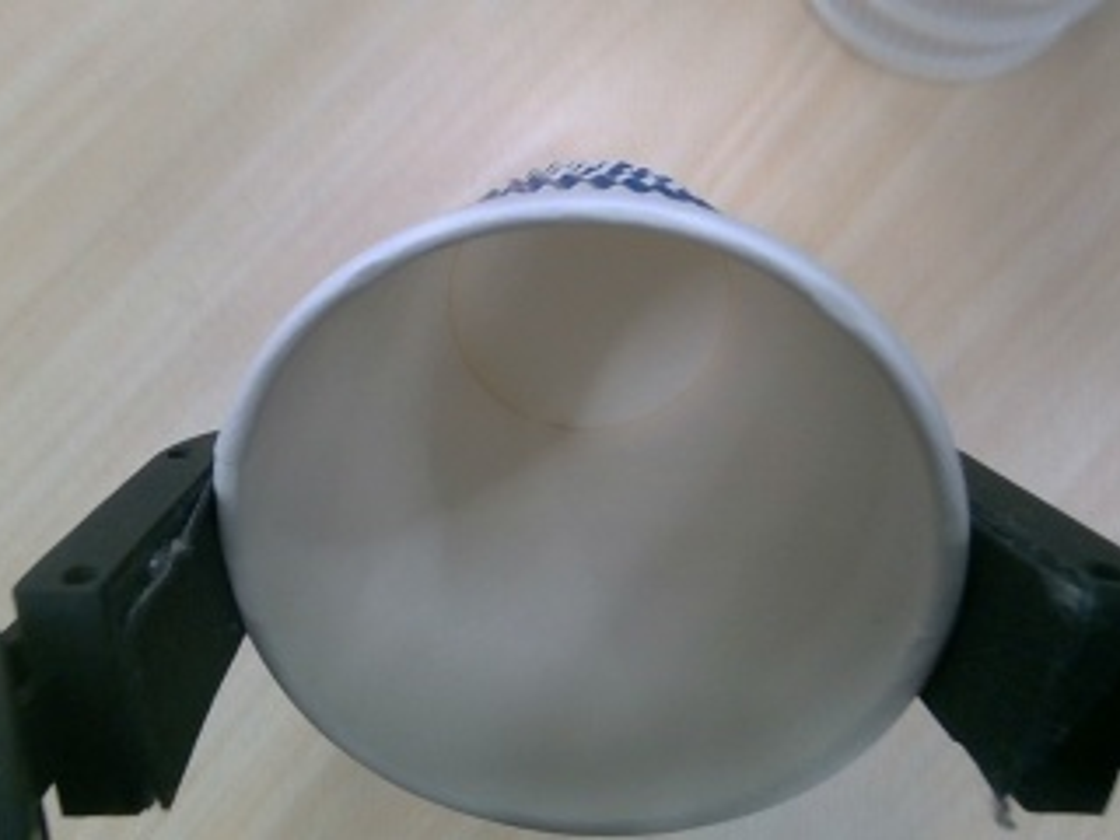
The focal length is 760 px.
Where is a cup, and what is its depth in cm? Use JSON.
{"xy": [586, 470], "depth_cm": 13.8}
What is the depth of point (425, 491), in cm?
12.0
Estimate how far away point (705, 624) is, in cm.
9.8
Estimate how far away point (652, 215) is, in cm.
6.4
